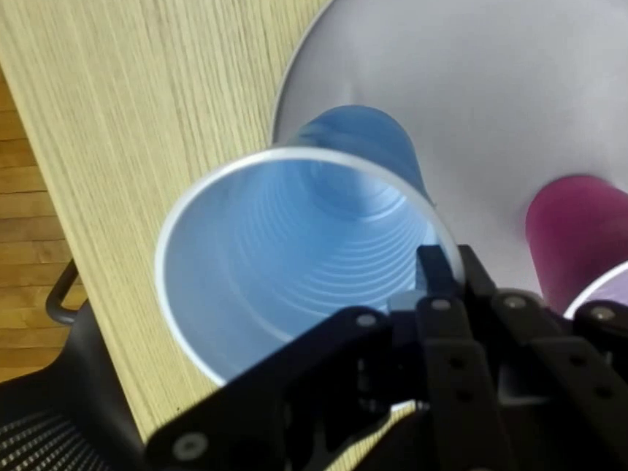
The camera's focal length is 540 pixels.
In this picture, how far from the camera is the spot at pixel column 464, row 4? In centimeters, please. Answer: Close to 27.1 cm.
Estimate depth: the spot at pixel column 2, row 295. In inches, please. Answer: It's roughly 51.8 in from the lens.
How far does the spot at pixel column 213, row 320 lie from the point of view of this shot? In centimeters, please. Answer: It's roughly 17.4 cm from the lens.
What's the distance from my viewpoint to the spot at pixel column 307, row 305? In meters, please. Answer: Around 0.205 m.
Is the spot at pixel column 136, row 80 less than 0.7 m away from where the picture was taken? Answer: Yes.
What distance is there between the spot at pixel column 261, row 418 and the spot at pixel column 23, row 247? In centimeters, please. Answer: My estimate is 132.0 cm.
